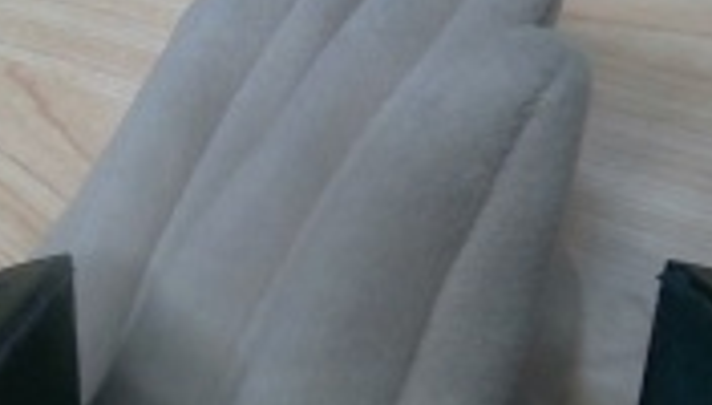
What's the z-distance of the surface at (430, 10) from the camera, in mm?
99 mm
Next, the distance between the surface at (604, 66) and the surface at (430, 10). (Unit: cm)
6.0 cm
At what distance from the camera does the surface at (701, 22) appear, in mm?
149 mm
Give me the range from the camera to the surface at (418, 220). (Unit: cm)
8.0 cm
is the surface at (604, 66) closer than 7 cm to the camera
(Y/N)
N
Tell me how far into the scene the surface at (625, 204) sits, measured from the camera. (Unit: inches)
5.4 in
